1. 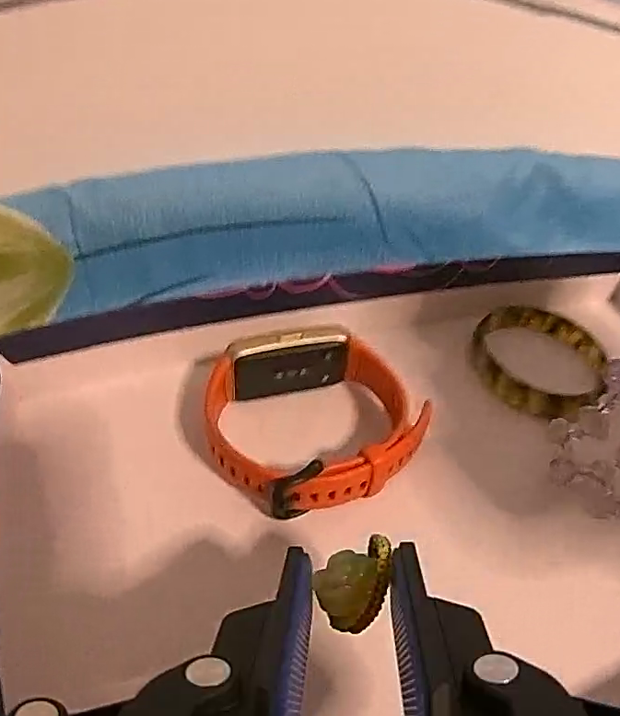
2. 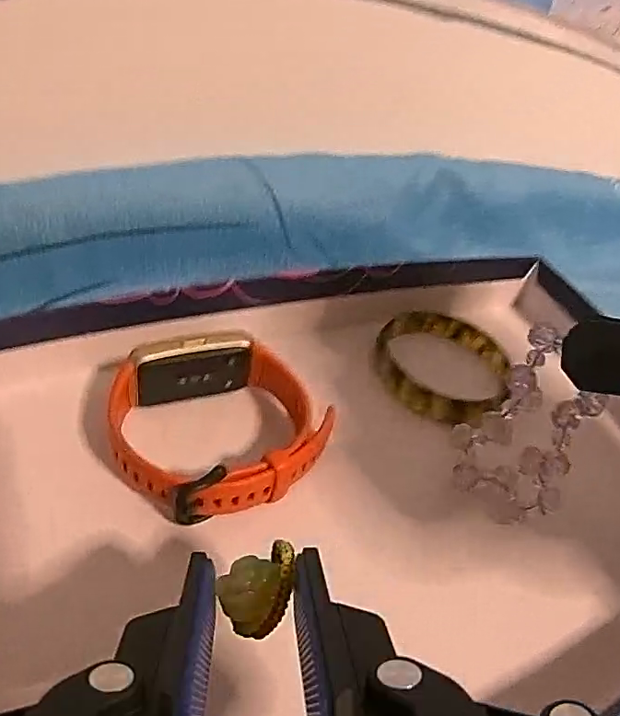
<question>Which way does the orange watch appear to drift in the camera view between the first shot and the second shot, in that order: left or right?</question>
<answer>left</answer>
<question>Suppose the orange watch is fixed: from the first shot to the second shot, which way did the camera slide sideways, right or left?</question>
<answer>right</answer>
